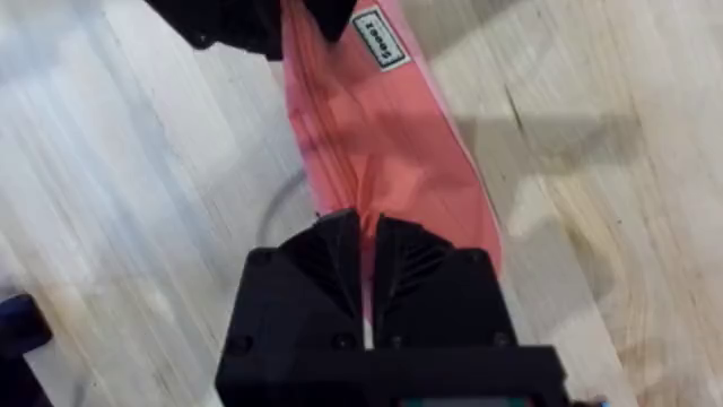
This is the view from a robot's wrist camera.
Q: Quick sanity check: the spot at (460, 187) more than 50 cm out from the camera?
A: No.
Q: Depth of the spot at (632, 224) from the viewer? Use cm. Number only.
A: 26.8
Q: Tell me the distance from the camera to the spot at (95, 232). Use cm. Number only.
A: 32.6
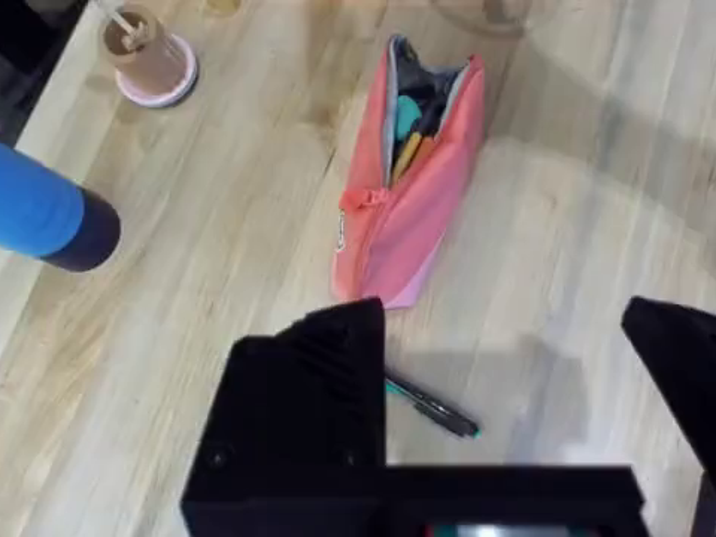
Q: Quick sanity check: the spot at (666, 164) more than 100 cm out from the camera?
A: No.
Q: Depth of the spot at (440, 54) from the viewer? Use cm. Number only.
A: 53.3
Q: Tell me the distance from the camera to the spot at (621, 220). Use cm. Number only.
A: 47.2
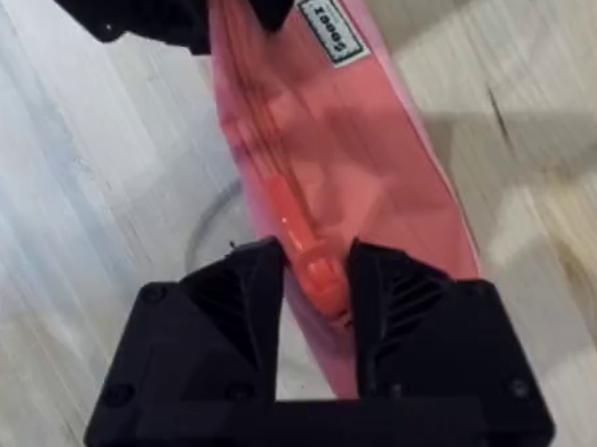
Q: Quick sanity check: the spot at (24, 362) more than 83 cm out from the camera?
A: No.
Q: Depth of the spot at (283, 379) from the viewer? Use cm. Number only.
A: 30.6
Q: Tell me the distance from the camera to the spot at (171, 346). Use cm. Number only.
A: 12.7
